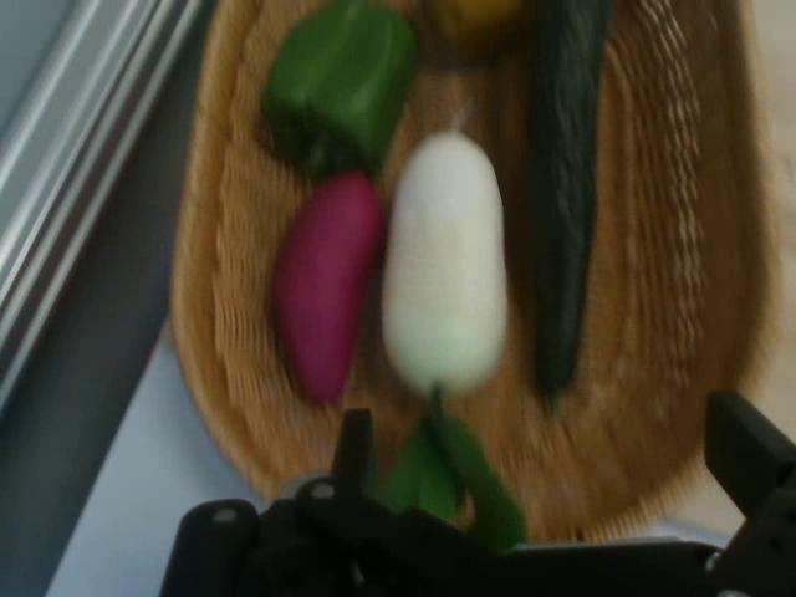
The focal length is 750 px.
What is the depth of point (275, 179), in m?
0.40
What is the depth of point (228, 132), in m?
0.38
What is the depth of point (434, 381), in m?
0.33
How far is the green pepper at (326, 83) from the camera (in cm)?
38.3
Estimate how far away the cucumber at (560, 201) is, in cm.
34.6
